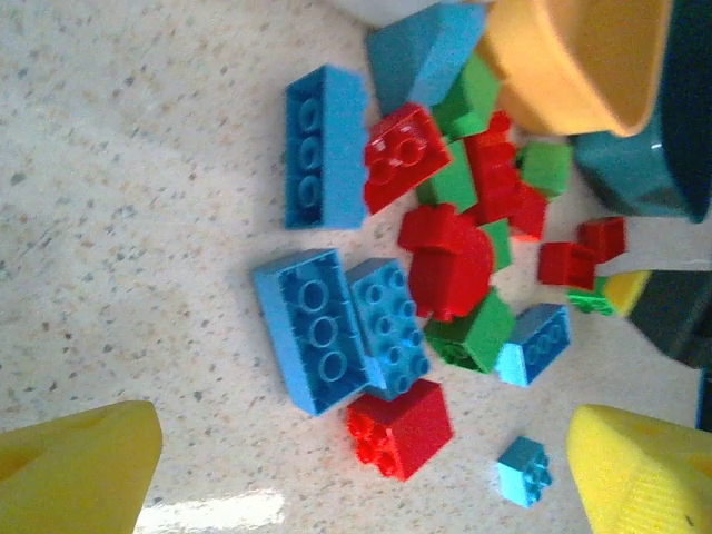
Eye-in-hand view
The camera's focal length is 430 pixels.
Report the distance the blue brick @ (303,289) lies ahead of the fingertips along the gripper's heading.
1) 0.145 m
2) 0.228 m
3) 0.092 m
3
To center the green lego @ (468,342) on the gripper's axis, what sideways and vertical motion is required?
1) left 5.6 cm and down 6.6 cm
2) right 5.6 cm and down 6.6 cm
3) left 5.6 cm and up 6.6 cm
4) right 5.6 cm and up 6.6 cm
2
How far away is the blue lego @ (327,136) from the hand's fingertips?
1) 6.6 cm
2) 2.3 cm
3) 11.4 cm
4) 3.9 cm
3
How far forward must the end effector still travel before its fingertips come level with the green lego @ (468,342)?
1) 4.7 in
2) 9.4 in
1
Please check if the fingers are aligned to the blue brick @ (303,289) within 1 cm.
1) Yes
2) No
2
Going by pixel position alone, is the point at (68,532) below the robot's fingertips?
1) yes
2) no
1
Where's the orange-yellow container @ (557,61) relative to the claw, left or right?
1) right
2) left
1
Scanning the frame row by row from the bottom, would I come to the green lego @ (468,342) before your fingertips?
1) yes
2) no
2
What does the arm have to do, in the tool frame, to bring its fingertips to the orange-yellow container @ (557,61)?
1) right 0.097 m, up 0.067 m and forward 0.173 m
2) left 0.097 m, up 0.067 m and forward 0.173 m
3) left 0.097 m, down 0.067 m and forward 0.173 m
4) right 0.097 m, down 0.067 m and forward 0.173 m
1
